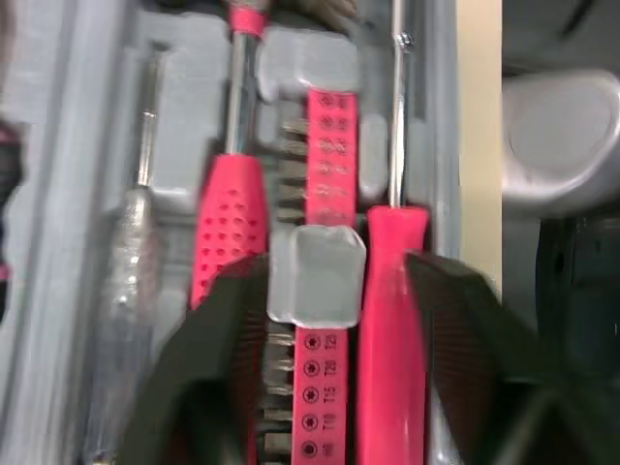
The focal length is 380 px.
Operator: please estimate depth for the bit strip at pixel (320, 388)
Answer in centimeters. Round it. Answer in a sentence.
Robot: The estimated depth of the bit strip at pixel (320, 388) from the camera is 11 cm.
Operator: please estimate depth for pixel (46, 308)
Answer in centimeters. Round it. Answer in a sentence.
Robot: The estimated depth of pixel (46, 308) from the camera is 11 cm.
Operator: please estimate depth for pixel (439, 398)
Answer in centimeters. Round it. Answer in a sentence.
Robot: The estimated depth of pixel (439, 398) from the camera is 9 cm.
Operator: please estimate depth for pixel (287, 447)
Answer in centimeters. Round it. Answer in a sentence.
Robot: The estimated depth of pixel (287, 447) from the camera is 11 cm.
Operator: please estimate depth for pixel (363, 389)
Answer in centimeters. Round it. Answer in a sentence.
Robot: The estimated depth of pixel (363, 389) from the camera is 11 cm.
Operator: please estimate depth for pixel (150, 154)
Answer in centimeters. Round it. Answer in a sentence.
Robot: The estimated depth of pixel (150, 154) from the camera is 12 cm.
